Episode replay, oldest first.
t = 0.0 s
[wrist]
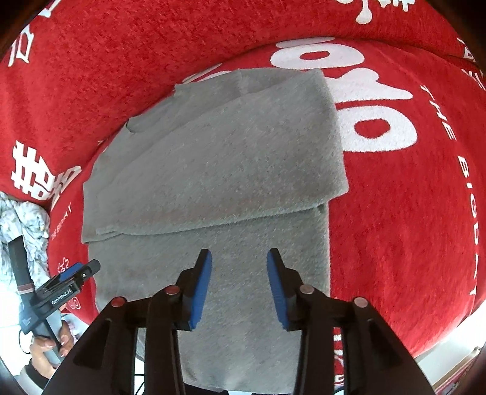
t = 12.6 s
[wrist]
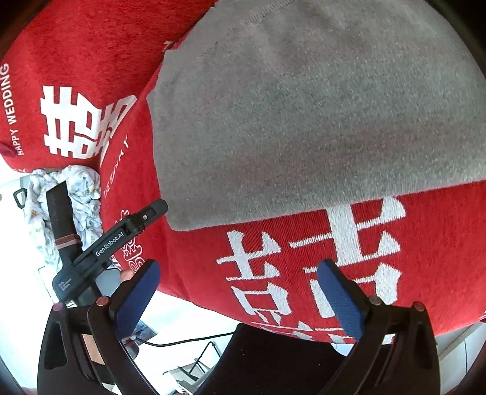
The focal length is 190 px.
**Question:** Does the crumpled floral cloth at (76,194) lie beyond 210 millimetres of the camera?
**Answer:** Yes.

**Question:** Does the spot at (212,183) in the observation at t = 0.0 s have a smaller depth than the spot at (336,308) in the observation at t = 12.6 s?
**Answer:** No.

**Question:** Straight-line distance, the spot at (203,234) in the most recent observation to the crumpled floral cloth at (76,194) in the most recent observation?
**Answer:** About 586 millimetres.

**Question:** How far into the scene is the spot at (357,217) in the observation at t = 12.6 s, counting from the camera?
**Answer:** About 108 millimetres.

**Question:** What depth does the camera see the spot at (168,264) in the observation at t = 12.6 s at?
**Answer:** About 313 millimetres.

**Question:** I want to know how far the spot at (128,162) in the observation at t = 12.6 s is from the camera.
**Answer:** About 338 millimetres.

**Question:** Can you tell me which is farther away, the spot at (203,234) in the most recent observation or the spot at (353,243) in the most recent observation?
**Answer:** The spot at (203,234) in the most recent observation.

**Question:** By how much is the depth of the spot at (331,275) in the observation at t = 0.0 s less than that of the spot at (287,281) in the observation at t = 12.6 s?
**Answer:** 22 millimetres.

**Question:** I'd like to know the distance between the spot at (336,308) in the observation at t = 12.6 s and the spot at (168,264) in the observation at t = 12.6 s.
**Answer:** About 300 millimetres.

